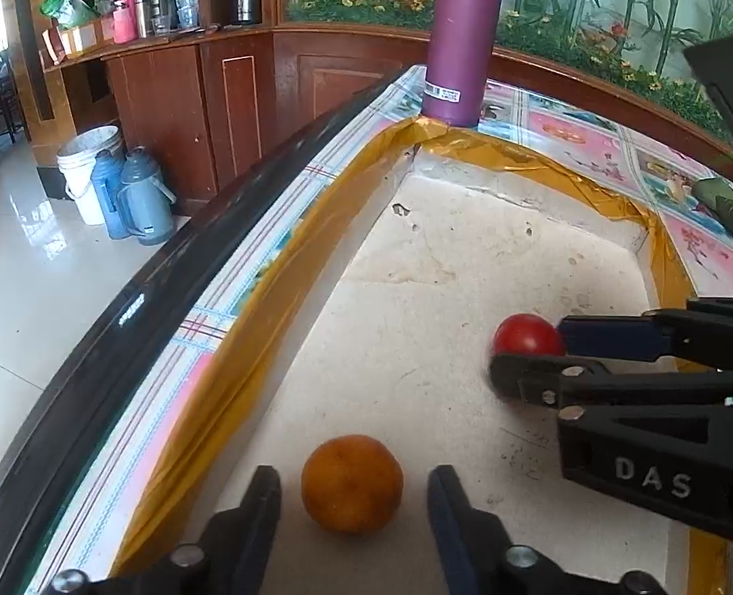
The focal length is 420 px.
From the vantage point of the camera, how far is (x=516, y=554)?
67mm

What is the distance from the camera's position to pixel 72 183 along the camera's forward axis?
1.361m

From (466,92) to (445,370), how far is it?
318 mm

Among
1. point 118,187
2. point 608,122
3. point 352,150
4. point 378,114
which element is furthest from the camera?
point 118,187

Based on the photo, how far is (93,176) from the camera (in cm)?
126.7

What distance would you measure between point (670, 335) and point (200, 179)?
5.002 feet

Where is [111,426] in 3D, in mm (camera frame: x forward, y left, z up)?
(141, 105, -49)

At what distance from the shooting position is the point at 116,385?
15.5 cm

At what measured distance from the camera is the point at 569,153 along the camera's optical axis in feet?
1.284

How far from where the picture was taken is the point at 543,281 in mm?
223

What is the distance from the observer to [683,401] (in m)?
0.083

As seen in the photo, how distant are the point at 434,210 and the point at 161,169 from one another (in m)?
1.376

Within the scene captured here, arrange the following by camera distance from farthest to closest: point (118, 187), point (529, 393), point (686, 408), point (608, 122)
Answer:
point (118, 187) → point (608, 122) → point (529, 393) → point (686, 408)

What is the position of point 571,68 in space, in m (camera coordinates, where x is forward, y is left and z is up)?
(1.000, -0.603, 0.712)

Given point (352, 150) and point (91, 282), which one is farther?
point (91, 282)

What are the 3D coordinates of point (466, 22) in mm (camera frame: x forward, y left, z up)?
(323, -94, 265)

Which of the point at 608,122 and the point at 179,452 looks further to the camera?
the point at 608,122

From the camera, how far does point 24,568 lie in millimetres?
90

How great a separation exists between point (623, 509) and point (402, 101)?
424 millimetres

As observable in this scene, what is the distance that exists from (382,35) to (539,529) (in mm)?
1276

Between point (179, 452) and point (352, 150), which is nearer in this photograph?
point (179, 452)

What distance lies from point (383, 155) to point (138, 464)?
0.641ft

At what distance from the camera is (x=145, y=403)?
0.493 feet
